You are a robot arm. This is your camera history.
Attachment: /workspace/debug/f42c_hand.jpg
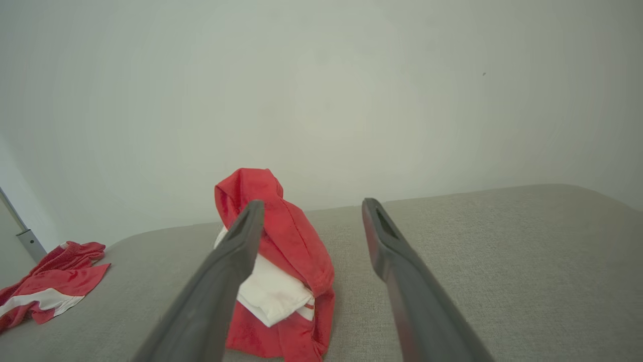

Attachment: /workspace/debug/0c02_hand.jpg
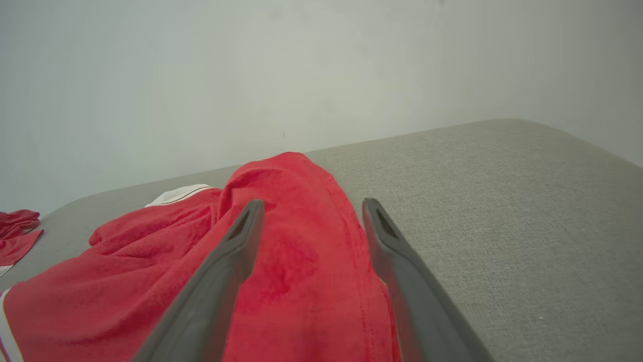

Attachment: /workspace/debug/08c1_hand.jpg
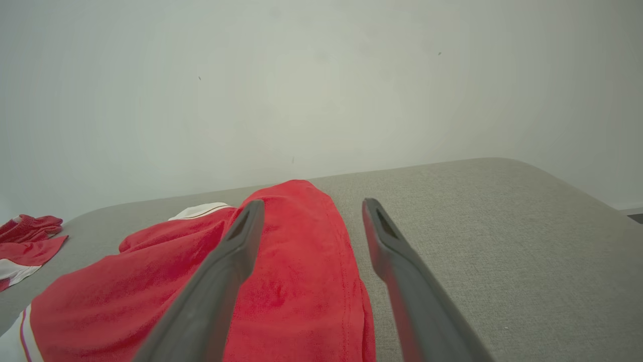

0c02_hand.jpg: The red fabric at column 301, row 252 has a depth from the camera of 23 centimetres.
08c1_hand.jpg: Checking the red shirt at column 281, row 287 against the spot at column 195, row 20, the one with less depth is the red shirt at column 281, row 287.
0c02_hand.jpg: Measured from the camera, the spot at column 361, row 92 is 56 centimetres away.
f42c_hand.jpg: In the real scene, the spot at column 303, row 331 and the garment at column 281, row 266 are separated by 6 centimetres, point to point.
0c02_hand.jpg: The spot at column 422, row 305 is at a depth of 7 centimetres.
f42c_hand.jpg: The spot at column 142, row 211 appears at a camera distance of 81 centimetres.
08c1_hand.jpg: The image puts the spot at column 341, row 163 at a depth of 67 centimetres.
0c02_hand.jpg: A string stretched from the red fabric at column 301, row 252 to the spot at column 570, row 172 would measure 31 centimetres.
